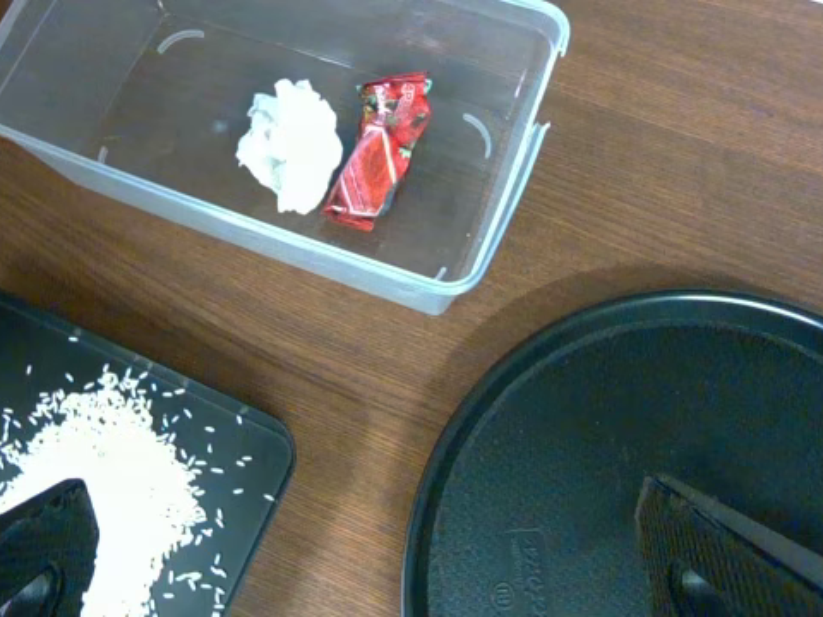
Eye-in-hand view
Check the distance from my fingertips to the shallow black tray at pixel (714,388). Answer in a sentence. From the end effector fingertips to the shallow black tray at pixel (714,388) it is 339 millimeters.
How far past the fingertips, in the pointing direction, is the red wrapper at pixel (393,95)? Answer in a sentence. The approach depth from the fingertips to the red wrapper at pixel (393,95) is about 345 millimeters.
lateral delta fingertips to the tissue at pixel (290,144)
Answer in a sentence. Taken left-right from the claw, the tissue at pixel (290,144) is located 52 millimeters left.
lateral/vertical alignment correction for the red wrapper at pixel (393,95)
Answer in a sentence. Lining up the fingers on the red wrapper at pixel (393,95) means moving them 17 millimeters right and 36 millimeters up.
Give me the range from the camera to the tissue at pixel (290,144). Answer in a sentence. The camera is separated from the tissue at pixel (290,144) by 369 millimeters.
Tell me the up/down offset of the tissue at pixel (290,144) relative to the end effector's line of sight in the wrist image. Answer in a sentence. Aligning the fingers with the tissue at pixel (290,144), as seen in the wrist camera, takes a vertical move of 8 millimeters up.
